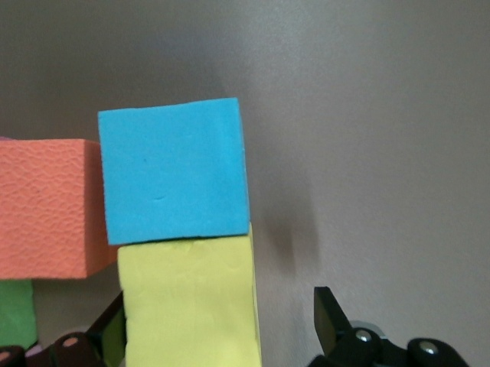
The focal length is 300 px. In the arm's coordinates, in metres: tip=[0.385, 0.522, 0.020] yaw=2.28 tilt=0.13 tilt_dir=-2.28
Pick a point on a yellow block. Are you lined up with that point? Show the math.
Yellow block: at (187, 306)
Spot straight below the gripper: (227, 292)
Offset right in the image ~ -0.013 m
Offset up in the image ~ 0.007 m (measured in the arm's xy plane; from this camera angle, the point appears below the landing spot)
Image right, in the arm's axes = (cos(yaw), sin(yaw)) = (cos(2.28), sin(2.28)) = (-0.651, 0.759)
Image up, in the arm's axes = (-sin(yaw), cos(yaw)) = (-0.759, -0.651)
Move = offset right * image right + offset up * image up = -0.013 * (-0.651, 0.759) + 0.007 * (-0.759, -0.651) = (0.003, -0.014) m
New position = tip + move = (0.385, 0.522) + (0.003, -0.014) = (0.388, 0.508) m
Length of the move = sqrt(0.003**2 + (-0.014)**2) = 0.014 m
Lined up (within 0.02 m)? 0.014 < 0.02, so yes
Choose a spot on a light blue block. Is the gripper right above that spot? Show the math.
Light blue block: at (174, 172)
Spot straight below the gripper: (227, 292)
Offset right in the image ~ -0.018 m
Offset up in the image ~ 0.065 m
Image right, in the arm's axes = (cos(yaw), sin(yaw)) = (cos(2.28), sin(2.28)) = (-0.651, 0.759)
Image up, in the arm's axes = (-sin(yaw), cos(yaw)) = (-0.759, -0.651)
Move = offset right * image right + offset up * image up = -0.018 * (-0.651, 0.759) + 0.065 * (-0.759, -0.651) = (-0.038, -0.056) m
New position = tip + move = (0.385, 0.522) + (-0.038, -0.056) = (0.347, 0.466) m
Length of the move = sqrt((-0.038)**2 + (-0.056)**2) = 0.068 m
Lined up (within 0.02 m)? 0.068 >= 0.02, so no
